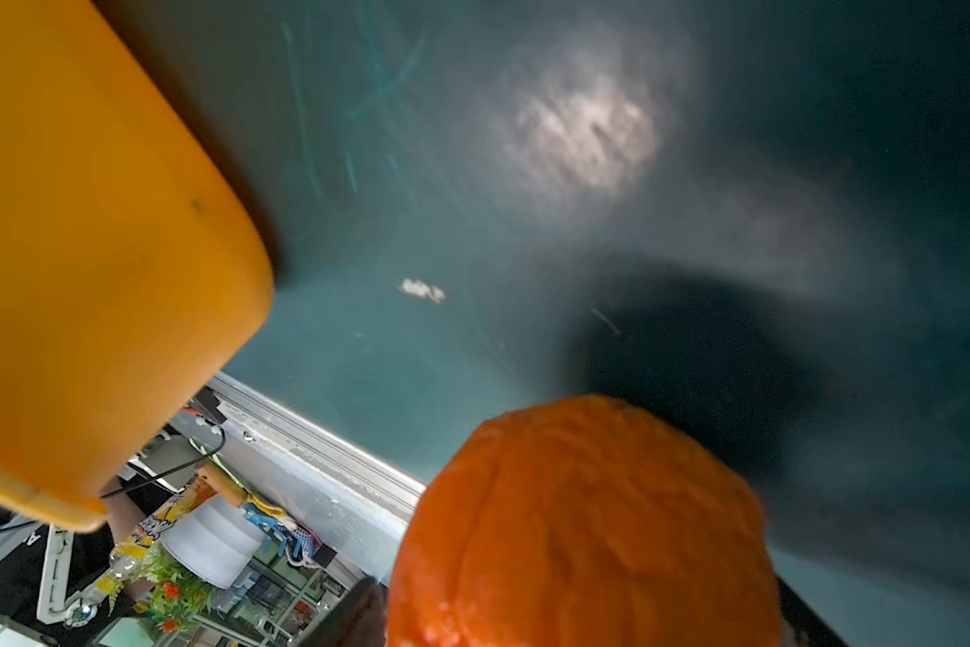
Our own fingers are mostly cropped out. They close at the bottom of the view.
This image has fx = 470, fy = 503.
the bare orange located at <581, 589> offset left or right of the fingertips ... right: 0.3 centimetres
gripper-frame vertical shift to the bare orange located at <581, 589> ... up: 3.3 centimetres
